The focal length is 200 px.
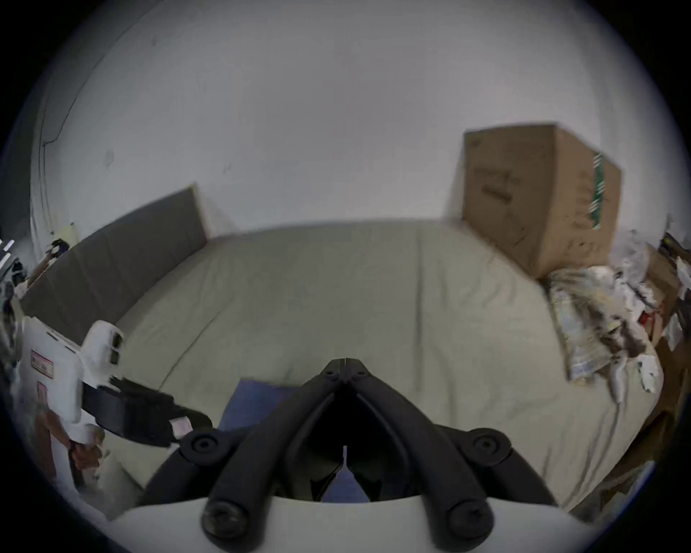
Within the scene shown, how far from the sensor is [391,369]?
31.4 centimetres

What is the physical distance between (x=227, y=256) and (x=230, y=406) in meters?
0.690

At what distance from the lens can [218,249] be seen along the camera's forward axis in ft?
2.920

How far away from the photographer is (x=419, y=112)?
713 mm

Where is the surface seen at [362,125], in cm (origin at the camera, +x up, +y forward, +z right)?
(69.9, 77.5, 8.2)

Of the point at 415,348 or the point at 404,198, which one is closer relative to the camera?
the point at 415,348

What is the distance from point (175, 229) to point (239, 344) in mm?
867

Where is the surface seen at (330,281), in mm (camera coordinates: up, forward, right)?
(-11, 559, -40)

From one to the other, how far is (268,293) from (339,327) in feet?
0.780

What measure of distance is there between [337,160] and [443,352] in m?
0.912

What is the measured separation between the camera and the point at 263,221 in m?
1.069

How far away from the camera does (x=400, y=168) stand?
87.6 cm

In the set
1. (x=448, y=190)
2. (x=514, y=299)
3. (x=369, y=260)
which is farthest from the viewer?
(x=448, y=190)

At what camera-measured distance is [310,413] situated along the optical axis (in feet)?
0.217

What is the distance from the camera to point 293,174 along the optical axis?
923 mm

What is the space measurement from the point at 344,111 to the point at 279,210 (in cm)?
60.7

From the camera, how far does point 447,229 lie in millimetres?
838

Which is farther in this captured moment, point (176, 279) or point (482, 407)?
point (176, 279)

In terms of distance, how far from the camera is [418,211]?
98.4 cm

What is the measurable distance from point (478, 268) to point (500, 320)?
227 mm

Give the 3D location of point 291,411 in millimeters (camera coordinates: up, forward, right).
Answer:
(-51, 65, -20)

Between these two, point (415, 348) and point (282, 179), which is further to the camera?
point (282, 179)

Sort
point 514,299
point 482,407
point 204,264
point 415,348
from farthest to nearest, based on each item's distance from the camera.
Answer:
point 204,264 → point 514,299 → point 415,348 → point 482,407
